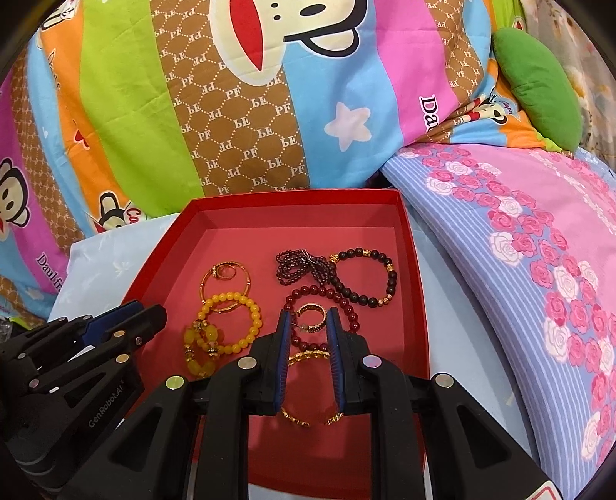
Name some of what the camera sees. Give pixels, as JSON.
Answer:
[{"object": "patterned gold ring", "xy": [311, 317]}, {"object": "dark red bead bracelet", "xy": [346, 307]}]

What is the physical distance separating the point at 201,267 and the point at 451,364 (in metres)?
0.258

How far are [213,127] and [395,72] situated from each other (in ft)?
0.785

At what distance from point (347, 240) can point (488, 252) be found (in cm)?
13.9

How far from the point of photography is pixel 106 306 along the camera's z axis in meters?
0.231

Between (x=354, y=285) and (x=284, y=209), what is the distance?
113mm

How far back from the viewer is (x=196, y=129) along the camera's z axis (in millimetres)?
235

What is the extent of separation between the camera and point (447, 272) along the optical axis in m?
0.196

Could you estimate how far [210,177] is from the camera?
10.89 inches

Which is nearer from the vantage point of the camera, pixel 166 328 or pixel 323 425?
pixel 323 425

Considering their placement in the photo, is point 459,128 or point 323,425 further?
point 459,128

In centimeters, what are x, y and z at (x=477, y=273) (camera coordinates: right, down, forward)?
(13.3, 1.2, 15.4)

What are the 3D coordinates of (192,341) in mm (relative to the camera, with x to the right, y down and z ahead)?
(-98, 70, 175)

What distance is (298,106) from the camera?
0.228m

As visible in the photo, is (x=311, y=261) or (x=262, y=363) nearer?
(x=262, y=363)

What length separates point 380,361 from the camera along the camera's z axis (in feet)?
0.250

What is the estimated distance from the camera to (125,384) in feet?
0.211

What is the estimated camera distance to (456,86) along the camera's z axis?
24.4 cm
